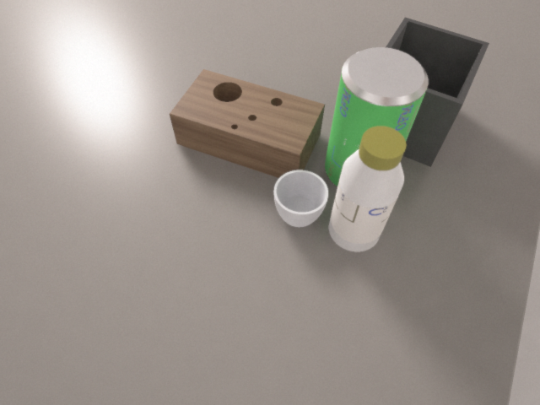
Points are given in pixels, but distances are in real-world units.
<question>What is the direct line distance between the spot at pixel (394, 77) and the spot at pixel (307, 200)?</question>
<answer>approximately 13.6 centimetres</answer>
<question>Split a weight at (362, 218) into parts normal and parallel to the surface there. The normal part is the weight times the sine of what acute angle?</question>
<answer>approximately 0°</answer>
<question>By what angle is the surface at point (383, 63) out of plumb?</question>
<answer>approximately 90°</answer>
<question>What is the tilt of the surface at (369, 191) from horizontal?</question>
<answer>approximately 66°</answer>
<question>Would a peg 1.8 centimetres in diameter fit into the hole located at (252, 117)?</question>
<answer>no</answer>
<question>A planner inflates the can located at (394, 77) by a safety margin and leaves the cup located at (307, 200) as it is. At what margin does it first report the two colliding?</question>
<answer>approximately 2.2 centimetres</answer>
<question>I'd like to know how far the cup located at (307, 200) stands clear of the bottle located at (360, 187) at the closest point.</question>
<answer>approximately 0.6 centimetres</answer>
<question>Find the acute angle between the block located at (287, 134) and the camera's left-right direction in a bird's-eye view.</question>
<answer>approximately 22°</answer>
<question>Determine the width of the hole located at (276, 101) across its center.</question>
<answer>approximately 1.2 centimetres</answer>
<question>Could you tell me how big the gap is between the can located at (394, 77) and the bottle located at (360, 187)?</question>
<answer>approximately 1.2 centimetres</answer>
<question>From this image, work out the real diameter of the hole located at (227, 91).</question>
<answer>approximately 2.9 centimetres</answer>
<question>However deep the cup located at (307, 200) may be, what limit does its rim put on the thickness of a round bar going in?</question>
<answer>approximately 4.3 centimetres</answer>
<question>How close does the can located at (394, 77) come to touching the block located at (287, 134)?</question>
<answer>approximately 1.6 centimetres</answer>
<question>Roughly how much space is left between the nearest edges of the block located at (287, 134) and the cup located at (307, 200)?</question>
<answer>approximately 0.9 centimetres</answer>
